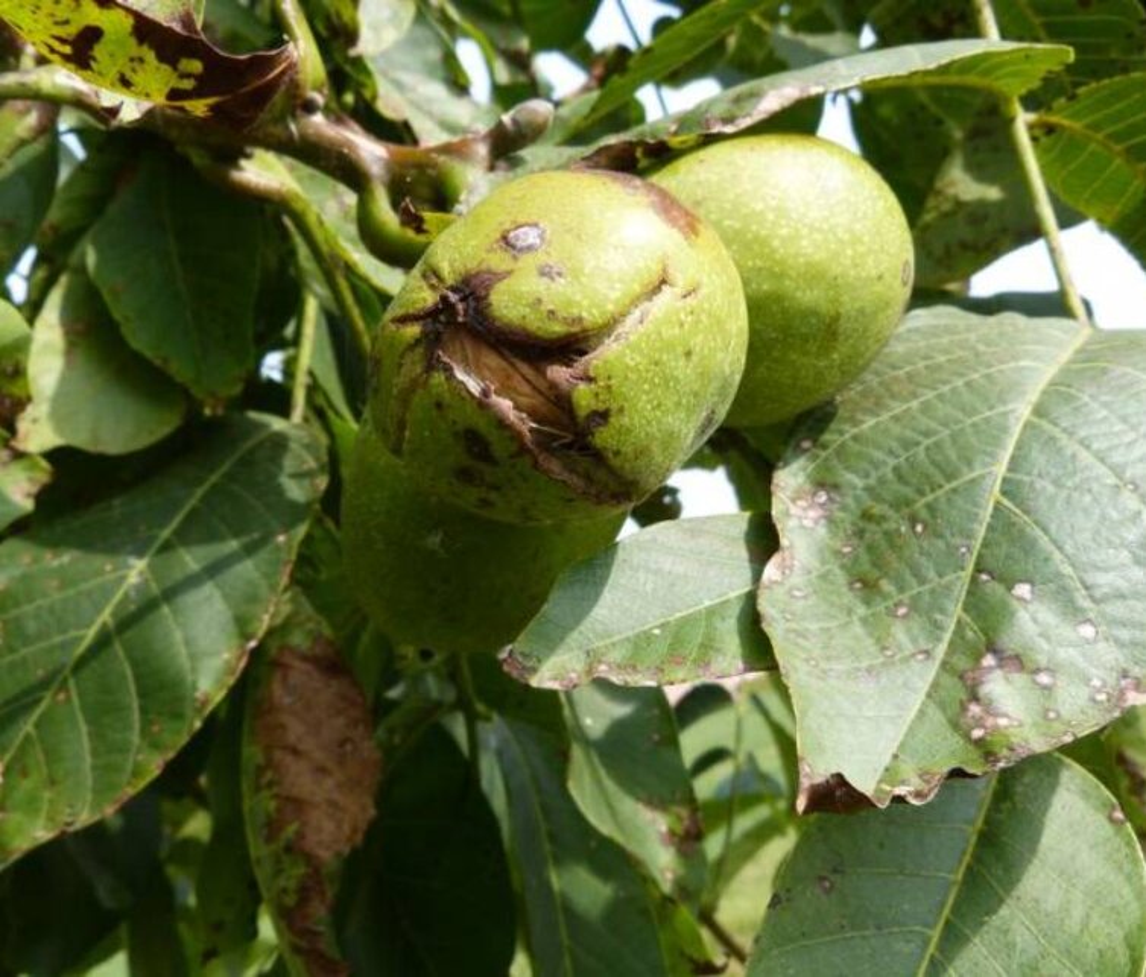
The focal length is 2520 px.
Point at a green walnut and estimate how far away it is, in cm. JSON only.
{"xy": [561, 350], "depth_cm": 27.8}
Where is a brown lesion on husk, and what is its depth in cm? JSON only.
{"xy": [525, 377], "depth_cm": 27.8}
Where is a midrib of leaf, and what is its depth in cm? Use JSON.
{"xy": [984, 526], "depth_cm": 30.9}
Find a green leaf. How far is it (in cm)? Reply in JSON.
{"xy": [812, 85], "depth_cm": 32.7}
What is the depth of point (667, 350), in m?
0.283
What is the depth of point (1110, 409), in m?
0.317
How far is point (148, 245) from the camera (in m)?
0.385
